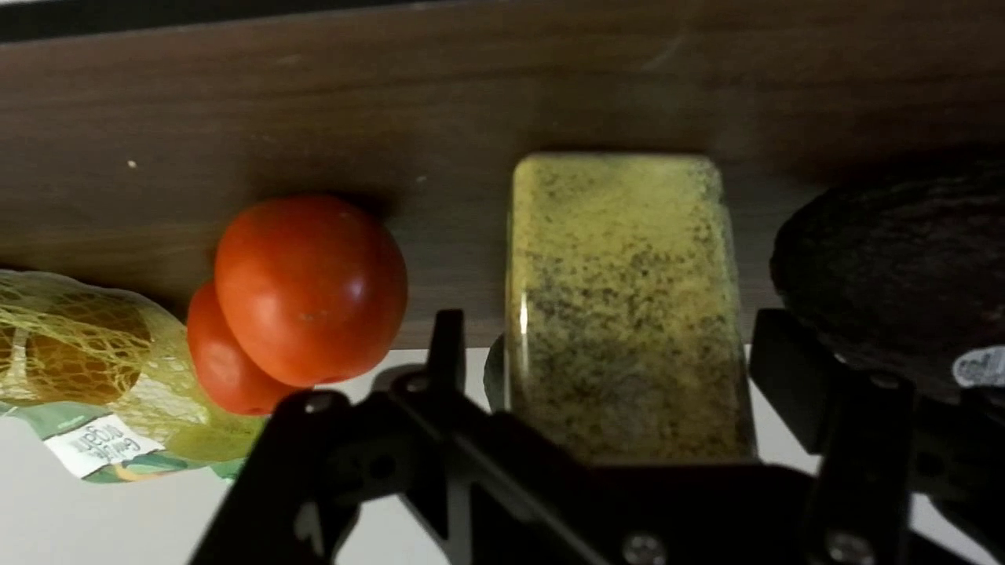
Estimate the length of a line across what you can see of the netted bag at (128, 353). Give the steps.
True size ≈ 5.4 cm
Edges: (111, 413), (145, 298)
Size in the image = √((145 - 111)² + (413 - 298)²) = 120 px
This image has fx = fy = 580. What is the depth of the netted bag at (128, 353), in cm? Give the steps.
Depth = focal length · true size / size in the image = 580 · 5.4 / 120 = 26.1 cm
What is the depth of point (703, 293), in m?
0.14
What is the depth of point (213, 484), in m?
0.50
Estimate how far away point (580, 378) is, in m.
0.14
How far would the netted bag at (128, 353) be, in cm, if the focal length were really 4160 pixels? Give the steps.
Depth = focal length · true size / size in the image = 4160 · 5.4 / 120 = 187.2 cm
